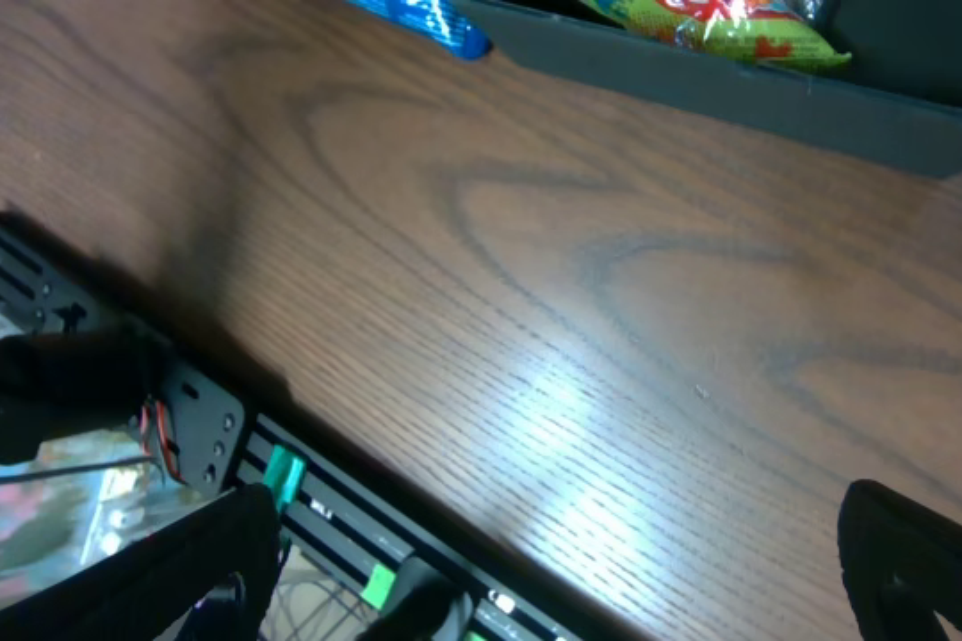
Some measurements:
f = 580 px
Would you need to slide right to line up with the blue packet located at [451, 32]? Return a boolean.
False

How far ahead of your fingertips is the blue packet located at [451, 32], counting only the way the gripper faces?
Roughly 0.248m ahead of the tips.

Need to align with the box located at [921, 109]: what's my horizontal and vertical correction?
The offset is 0.111m to the right and 0.057m up.

